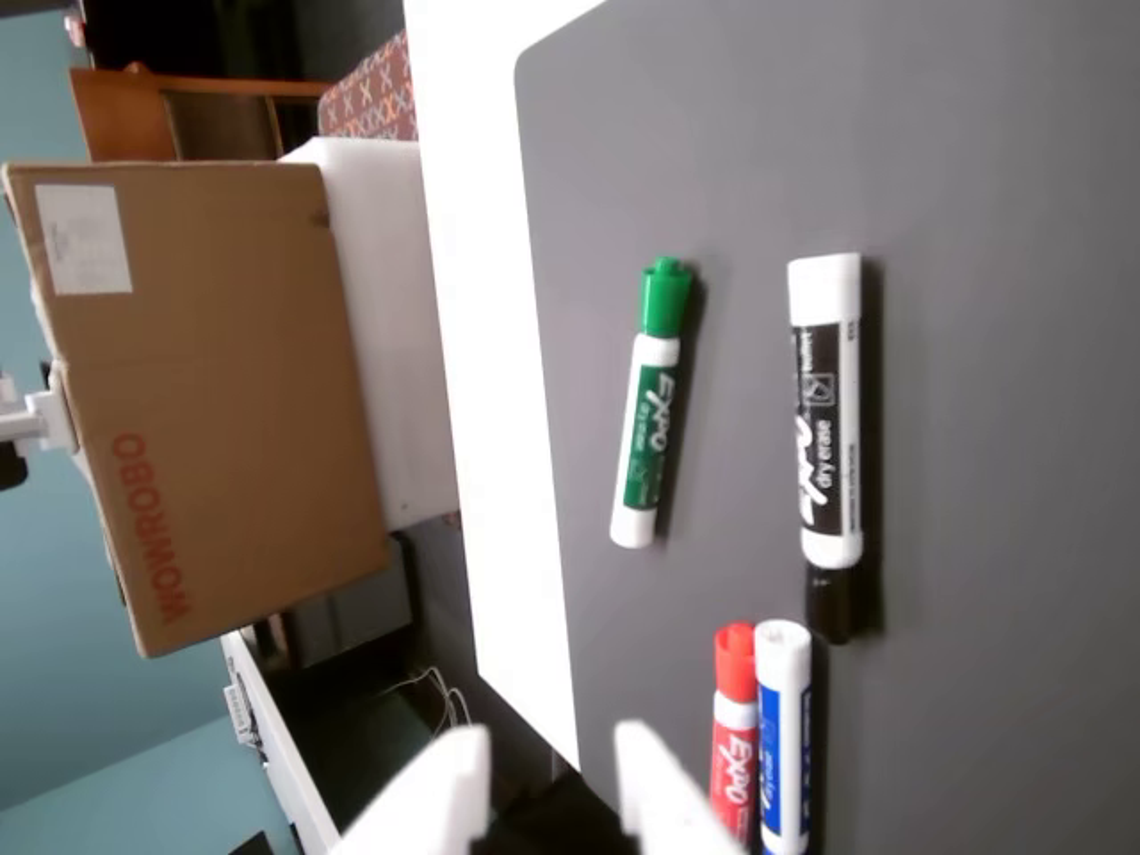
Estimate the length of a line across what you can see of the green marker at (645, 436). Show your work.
Physical size ~ 12.1 cm
Opposite edges: (631, 548), (669, 258)
Size in pixels = sqrt((669 - 631)**2 + (548 - 258)**2) = 292 px
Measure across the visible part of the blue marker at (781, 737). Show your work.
Physical size ~ 1.6 cm
Opposite edges: (761, 737), (809, 737)
Size in pixels = 809 - 761 = 48 px
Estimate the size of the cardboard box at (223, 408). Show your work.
Physical size ~ 42.1 cm
Opposite edges: (158, 164), (278, 609)
Size in pixels = sqrt((278 - 158)**2 + (609 - 164)**2) = 461 px
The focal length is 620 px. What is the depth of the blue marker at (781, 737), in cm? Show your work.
Depth = focal length * physical size / size in pixels = 620 * 1.6 / 48 = 20.7 cm
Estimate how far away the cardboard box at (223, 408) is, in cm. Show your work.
Depth = focal length * physical size / size in pixels = 620 * 42.1 / 461 = 56.6 cm
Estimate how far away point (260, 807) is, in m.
2.766
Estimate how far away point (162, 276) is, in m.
0.533
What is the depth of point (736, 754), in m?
0.240
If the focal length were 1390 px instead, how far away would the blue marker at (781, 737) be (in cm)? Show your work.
Depth = focal length * physical size / size in pixels = 1390 * 1.6 / 48 = 46.3 cm
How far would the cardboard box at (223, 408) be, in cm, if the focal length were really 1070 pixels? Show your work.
Depth = focal length * physical size / size in pixels = 1070 * 42.1 / 461 = 97.7 cm
